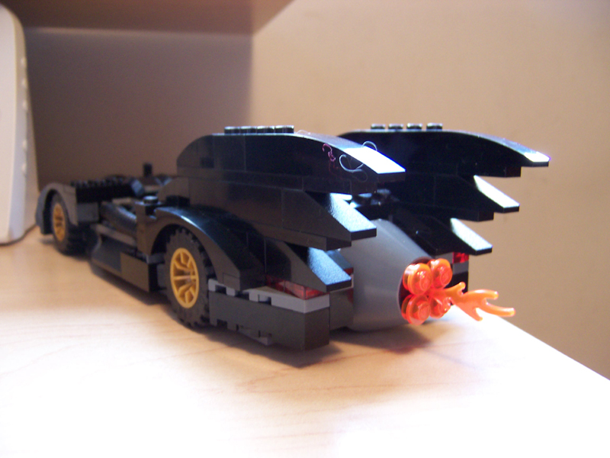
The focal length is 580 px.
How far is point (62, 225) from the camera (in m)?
0.273
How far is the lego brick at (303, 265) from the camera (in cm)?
14.2
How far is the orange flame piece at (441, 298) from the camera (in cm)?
14.2
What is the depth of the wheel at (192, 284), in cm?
17.9
